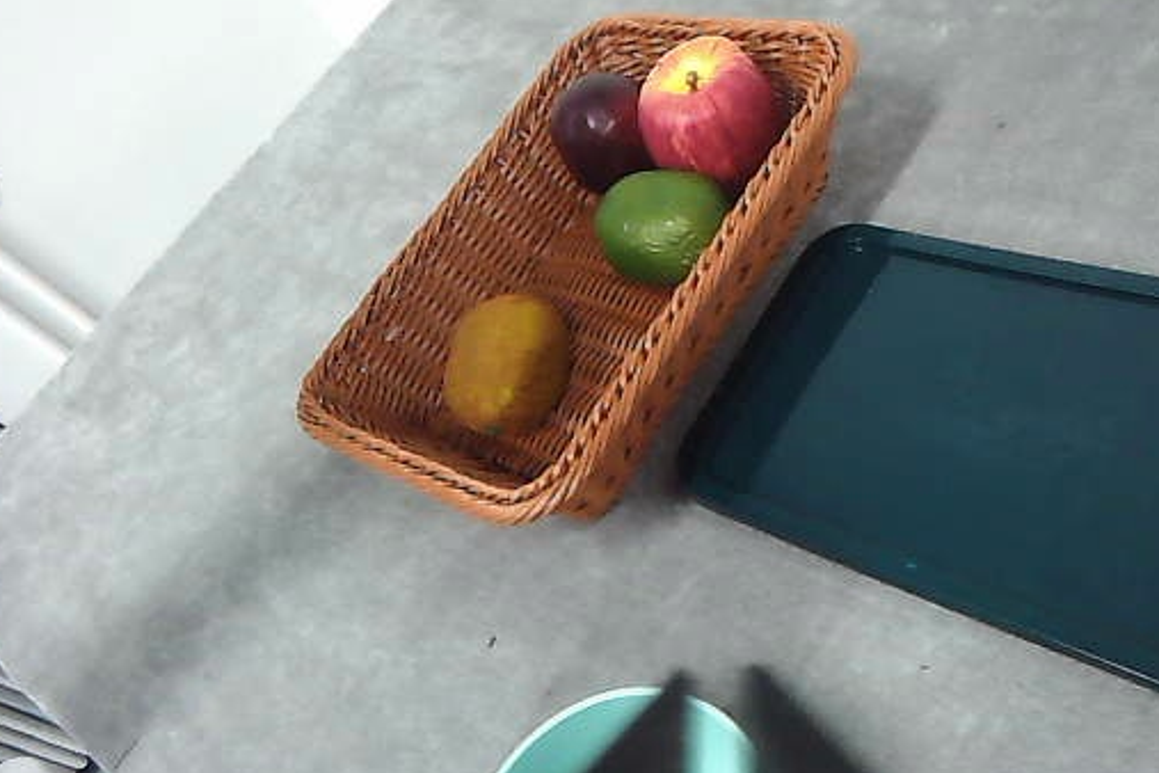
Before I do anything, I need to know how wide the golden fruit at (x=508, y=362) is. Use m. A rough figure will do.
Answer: about 0.06 meters
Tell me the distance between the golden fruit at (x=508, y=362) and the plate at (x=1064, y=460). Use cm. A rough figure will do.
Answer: about 25 centimeters
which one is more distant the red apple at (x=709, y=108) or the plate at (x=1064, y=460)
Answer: the red apple
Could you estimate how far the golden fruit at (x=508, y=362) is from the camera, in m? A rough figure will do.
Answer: about 0.48 meters
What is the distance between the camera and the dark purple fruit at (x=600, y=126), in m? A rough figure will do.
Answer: about 0.53 meters
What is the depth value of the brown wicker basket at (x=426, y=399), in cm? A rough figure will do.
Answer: about 55 centimeters
